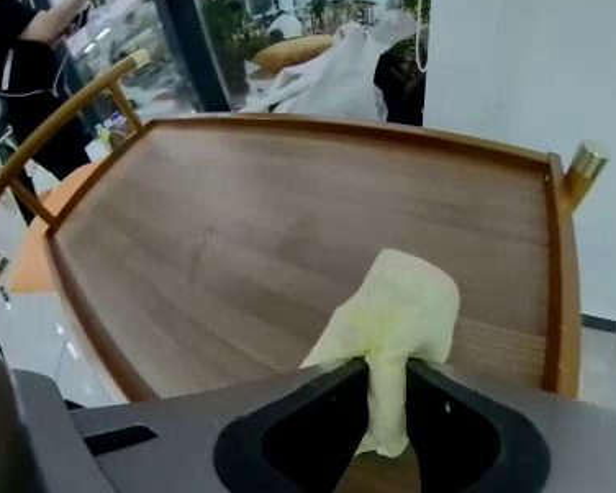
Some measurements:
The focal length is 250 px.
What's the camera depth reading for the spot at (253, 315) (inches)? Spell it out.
six inches
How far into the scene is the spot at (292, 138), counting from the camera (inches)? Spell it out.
eleven inches
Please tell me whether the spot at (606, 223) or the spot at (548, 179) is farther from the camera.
the spot at (606, 223)
